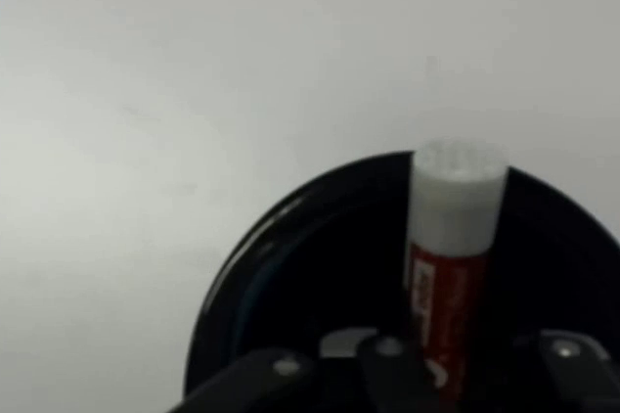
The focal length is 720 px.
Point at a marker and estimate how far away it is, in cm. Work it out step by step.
Pixel: (457, 165)
Opposite edges: (405, 263), (484, 274)
Apparent size = √((484 − 405)² + (274 − 263)²) = 80 px
Physical size ≈ 1.7 cm
Depth = focal length × physical size / apparent size = 720 × 1.7 / 80 = 15.3 cm
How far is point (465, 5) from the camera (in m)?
0.275
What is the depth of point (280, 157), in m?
0.252
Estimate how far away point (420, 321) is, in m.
0.155
